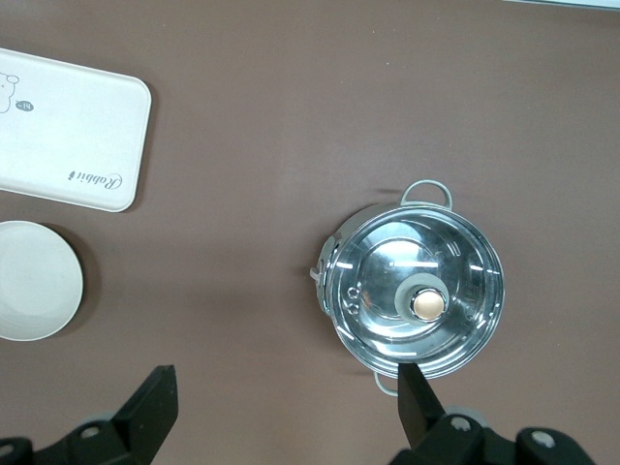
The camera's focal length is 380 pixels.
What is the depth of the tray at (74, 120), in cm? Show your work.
Real span ≈ 21.9 cm
Edges: (52, 198), (79, 65)
Span in the image = sqrt((79 - 52)^2 + (198 - 65)^2) = 136 px
Distance = focal length * real span / span in the image = 380 * 21.9 / 136 = 61.2 cm
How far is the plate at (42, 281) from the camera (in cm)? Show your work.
Real span ≈ 18.9 cm
Edges: (41, 225), (41, 338)
Span in the image = 338 - 225 = 113 px
Distance = focal length * real span / span in the image = 380 * 18.9 / 113 = 63.6 cm
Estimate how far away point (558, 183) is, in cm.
63.4
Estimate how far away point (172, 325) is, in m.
0.64
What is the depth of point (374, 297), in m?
0.60
